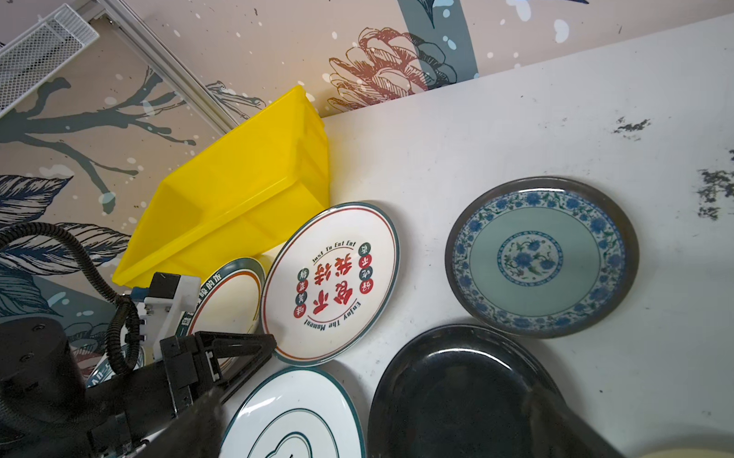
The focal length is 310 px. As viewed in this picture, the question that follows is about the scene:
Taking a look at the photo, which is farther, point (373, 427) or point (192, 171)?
point (192, 171)

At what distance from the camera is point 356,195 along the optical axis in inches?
18.20

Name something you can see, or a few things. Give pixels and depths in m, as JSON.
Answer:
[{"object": "black plate", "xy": [454, 417], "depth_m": 0.240}]

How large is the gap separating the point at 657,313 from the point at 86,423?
0.44 metres

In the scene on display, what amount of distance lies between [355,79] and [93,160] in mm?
541

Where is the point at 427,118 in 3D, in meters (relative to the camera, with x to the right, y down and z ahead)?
(0.094, -0.159, 0.475)

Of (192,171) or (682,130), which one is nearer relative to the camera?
(682,130)

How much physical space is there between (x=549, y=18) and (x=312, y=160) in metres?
0.36

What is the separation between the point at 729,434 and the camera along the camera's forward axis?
0.554 ft

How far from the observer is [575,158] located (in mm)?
311

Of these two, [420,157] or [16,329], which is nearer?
[16,329]

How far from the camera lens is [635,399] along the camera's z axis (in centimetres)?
19.6

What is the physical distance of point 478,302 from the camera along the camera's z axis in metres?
0.28

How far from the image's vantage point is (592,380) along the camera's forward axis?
0.21 metres

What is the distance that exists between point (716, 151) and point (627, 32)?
0.671 feet

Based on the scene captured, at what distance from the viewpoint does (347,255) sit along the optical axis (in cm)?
40.0

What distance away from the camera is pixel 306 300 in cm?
39.6

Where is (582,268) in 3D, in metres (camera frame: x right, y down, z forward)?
(0.179, 0.030, 0.249)
